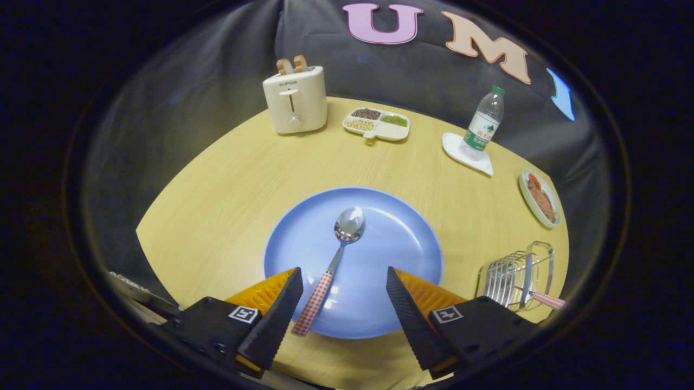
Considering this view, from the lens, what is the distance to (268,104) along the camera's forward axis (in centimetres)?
30.7

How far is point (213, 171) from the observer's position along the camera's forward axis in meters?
0.32

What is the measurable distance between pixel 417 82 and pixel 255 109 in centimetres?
70.2

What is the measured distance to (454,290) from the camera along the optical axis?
185 mm

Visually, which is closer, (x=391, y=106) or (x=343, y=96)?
(x=391, y=106)

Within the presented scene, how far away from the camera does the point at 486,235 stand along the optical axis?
0.23 m

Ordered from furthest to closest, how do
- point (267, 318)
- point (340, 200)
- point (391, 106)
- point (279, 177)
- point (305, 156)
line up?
1. point (391, 106)
2. point (305, 156)
3. point (279, 177)
4. point (340, 200)
5. point (267, 318)

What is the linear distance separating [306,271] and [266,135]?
1.270 feet

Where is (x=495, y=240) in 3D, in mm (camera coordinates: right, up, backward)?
(252, -77, -225)

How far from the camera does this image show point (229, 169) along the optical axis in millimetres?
318

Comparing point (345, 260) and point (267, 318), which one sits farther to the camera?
point (345, 260)

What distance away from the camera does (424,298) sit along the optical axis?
88mm

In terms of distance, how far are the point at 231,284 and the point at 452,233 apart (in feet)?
1.11

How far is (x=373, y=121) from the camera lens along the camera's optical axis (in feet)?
1.30

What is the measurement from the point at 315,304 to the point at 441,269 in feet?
0.47

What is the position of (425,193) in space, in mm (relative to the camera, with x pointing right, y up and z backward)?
(127, 17, -284)

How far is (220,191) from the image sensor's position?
281 millimetres

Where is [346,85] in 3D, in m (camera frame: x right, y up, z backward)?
(-0.018, 0.510, -0.536)

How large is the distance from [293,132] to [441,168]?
1.160ft

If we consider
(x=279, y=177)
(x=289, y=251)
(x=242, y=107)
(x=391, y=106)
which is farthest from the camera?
(x=242, y=107)

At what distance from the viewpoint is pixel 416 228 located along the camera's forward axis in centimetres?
22.4

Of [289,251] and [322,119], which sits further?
[322,119]

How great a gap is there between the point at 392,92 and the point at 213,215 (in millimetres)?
667
